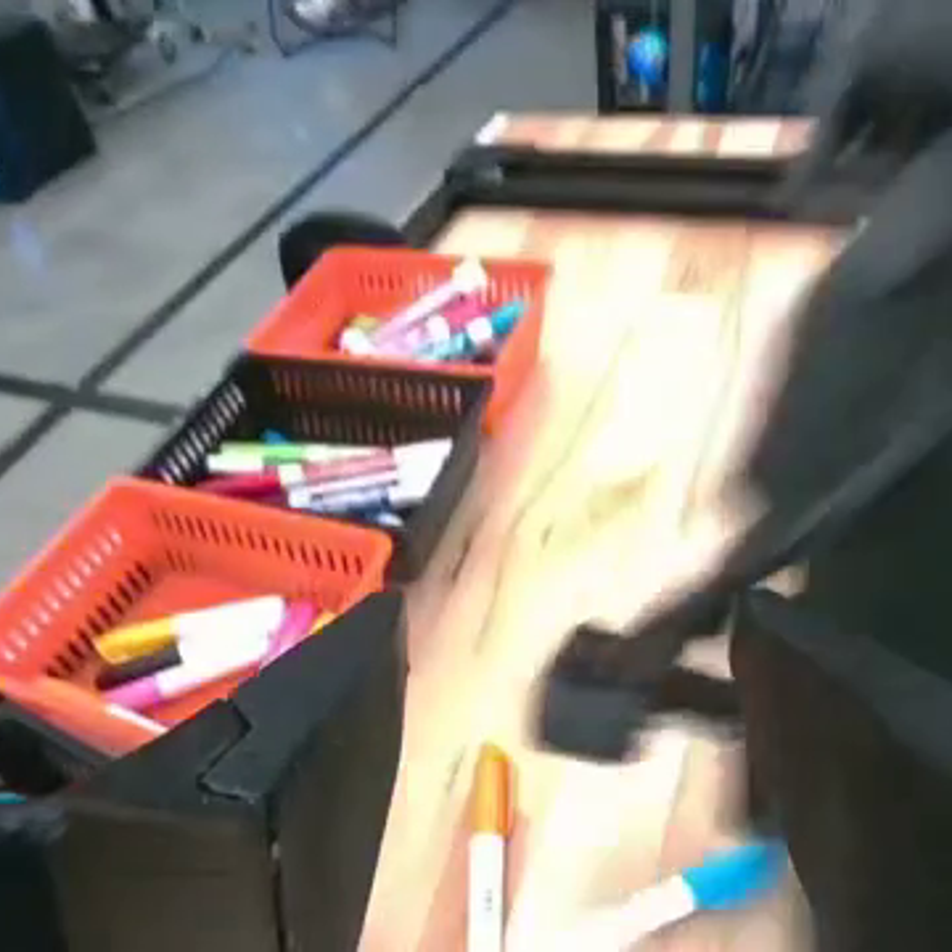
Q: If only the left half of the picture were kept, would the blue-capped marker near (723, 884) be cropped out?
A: yes
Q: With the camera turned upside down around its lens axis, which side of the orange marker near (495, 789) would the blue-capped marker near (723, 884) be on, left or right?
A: left
